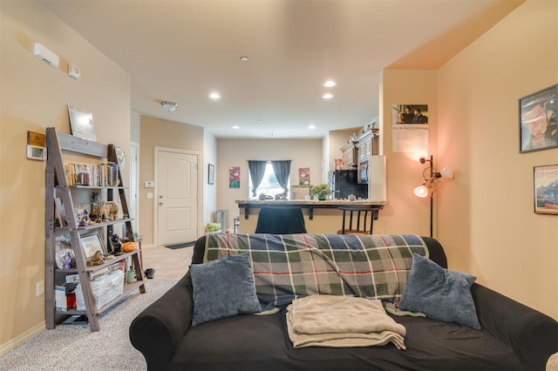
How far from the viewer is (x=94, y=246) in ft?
8.51

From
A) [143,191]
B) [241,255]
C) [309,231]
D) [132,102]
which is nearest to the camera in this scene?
[241,255]

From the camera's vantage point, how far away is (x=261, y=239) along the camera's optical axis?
2061 millimetres

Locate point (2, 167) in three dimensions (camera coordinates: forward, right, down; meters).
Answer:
(1.93, -1.98, -0.13)

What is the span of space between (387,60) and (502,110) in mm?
1283

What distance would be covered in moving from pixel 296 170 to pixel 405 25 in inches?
207

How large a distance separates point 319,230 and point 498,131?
6.86 ft

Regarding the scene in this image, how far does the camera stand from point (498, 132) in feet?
7.96

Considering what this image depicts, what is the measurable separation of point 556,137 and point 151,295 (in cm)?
392

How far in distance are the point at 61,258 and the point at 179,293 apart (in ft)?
4.69

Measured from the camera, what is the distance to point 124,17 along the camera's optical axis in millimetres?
2328

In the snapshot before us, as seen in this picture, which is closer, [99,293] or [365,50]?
[99,293]

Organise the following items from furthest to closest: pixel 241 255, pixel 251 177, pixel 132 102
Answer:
pixel 251 177
pixel 132 102
pixel 241 255

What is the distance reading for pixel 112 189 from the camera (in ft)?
9.86

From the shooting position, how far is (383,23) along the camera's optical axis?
7.86 feet

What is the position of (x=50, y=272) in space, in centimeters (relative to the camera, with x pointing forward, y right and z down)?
(223, -190, 72)

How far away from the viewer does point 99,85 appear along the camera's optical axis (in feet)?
9.64

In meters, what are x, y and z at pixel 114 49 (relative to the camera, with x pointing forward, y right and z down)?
(2.84, -1.73, -1.44)

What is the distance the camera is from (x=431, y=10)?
224cm

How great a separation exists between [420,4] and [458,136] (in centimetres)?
148

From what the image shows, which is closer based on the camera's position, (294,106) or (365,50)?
(365,50)

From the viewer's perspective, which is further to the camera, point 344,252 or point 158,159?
point 158,159

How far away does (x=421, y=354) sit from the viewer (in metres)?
1.28
